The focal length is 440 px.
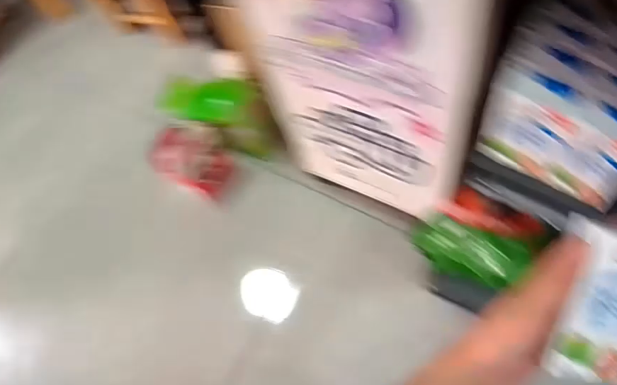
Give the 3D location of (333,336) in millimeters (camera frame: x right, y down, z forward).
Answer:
(49, 294, 860)

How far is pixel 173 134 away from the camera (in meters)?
0.89

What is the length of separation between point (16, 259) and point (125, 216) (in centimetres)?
45.5

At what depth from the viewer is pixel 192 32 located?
112.8 centimetres

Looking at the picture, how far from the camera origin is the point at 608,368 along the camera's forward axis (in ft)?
0.77

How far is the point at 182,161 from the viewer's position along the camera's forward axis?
2.838ft

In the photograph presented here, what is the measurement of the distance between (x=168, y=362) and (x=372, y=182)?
0.53m

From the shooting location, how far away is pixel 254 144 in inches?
35.07

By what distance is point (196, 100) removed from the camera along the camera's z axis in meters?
0.94

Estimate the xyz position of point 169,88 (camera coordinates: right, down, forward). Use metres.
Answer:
(-0.328, -0.249, 0.970)

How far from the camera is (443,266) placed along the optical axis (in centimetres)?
63.1

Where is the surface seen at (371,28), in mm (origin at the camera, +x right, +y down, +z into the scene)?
(60, -170, 421)

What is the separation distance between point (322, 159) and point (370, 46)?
335 millimetres

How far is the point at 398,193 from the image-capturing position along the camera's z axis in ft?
2.34

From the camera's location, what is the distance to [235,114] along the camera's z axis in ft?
2.99

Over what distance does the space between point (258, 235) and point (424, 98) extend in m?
0.52
